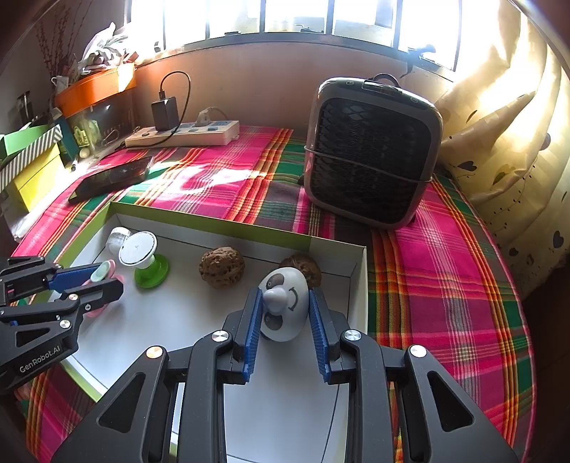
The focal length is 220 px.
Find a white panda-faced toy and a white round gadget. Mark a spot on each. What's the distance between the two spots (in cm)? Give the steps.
White panda-faced toy: pixel (285, 290), depth ≈ 11.9 cm
White round gadget: pixel (137, 251), depth ≈ 13.2 cm
Offset in the image plane ≈ 10.7 cm
Depth offset = 13.2 - 11.9 = 1.3 cm
Straight-line distance = √(offset in the image plane² + depth offset²) = √(10.7² + 1.3²) = 10.8 cm
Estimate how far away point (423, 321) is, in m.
0.137
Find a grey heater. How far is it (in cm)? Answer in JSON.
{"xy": [374, 135], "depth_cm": 14.7}
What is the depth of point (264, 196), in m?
0.235
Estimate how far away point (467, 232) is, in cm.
21.7
